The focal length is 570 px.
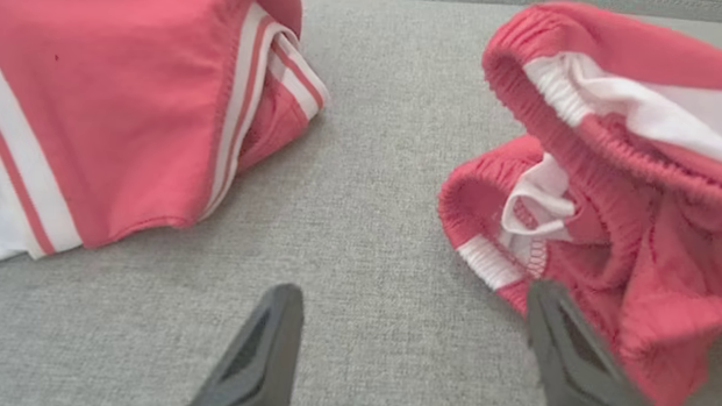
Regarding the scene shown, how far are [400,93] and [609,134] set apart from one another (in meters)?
0.147

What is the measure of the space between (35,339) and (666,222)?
0.187 metres

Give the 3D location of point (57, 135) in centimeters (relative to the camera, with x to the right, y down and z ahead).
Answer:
(-9.5, -2.1, 18.8)

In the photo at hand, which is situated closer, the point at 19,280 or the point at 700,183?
the point at 700,183

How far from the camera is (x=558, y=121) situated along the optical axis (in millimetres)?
151

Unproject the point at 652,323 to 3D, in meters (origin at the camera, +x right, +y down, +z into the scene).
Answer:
(0.070, 0.029, 0.130)

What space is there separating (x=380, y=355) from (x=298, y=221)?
0.065 metres

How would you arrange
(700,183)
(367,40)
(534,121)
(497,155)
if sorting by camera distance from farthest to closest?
(367,40), (497,155), (534,121), (700,183)

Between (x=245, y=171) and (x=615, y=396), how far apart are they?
184 mm

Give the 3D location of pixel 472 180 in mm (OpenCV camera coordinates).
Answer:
(35, -7, 179)

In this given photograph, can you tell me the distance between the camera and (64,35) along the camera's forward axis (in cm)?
18.6

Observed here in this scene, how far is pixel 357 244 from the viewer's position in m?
0.202

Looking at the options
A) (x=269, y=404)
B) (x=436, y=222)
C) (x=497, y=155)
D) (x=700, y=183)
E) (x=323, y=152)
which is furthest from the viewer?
(x=323, y=152)

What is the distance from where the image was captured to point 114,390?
16.5 centimetres

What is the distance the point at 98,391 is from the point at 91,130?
0.080 meters

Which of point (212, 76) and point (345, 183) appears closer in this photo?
point (212, 76)

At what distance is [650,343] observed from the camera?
0.419 ft

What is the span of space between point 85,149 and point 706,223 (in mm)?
183

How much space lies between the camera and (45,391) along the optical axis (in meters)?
0.166

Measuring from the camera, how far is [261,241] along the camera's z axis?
0.671 ft

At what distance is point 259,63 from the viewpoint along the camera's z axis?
8.63 inches

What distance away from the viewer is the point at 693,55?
5.67 inches

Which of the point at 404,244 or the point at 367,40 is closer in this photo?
the point at 404,244
